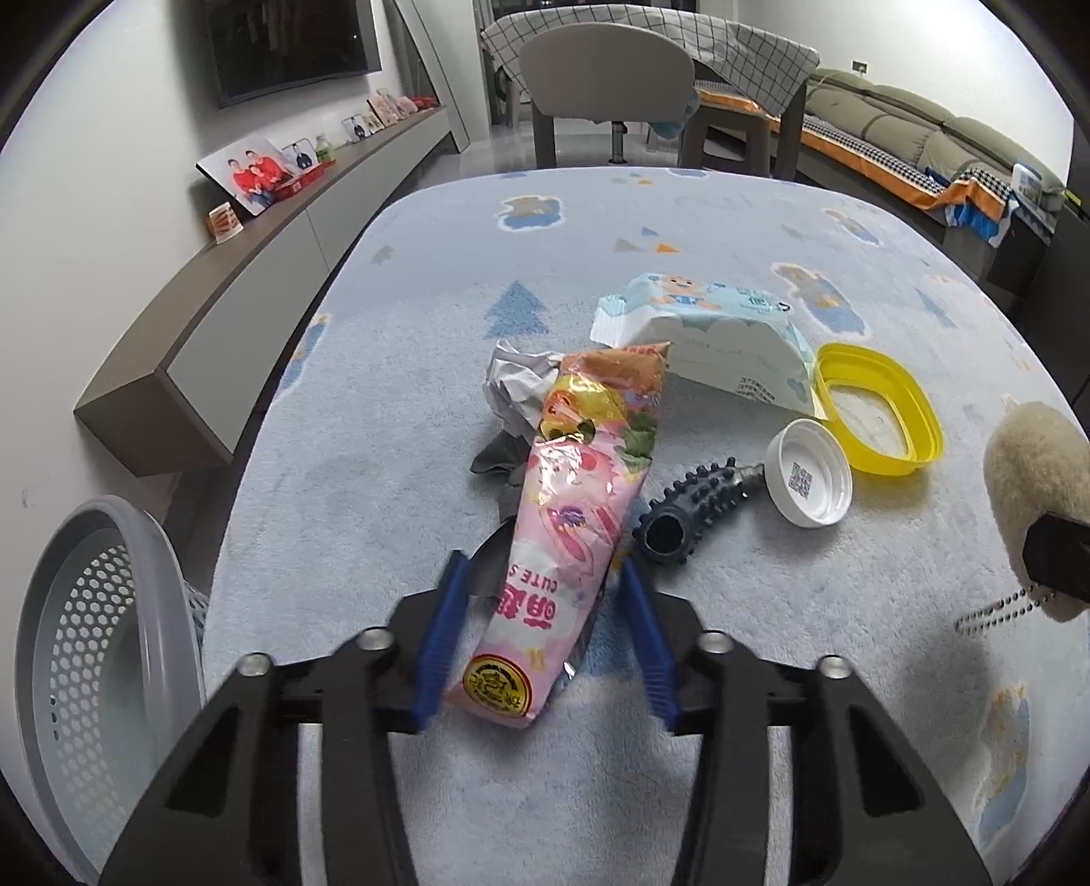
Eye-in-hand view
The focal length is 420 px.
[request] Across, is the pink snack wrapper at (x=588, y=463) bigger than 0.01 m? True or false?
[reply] true
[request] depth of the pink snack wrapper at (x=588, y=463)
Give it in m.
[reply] 0.118 m
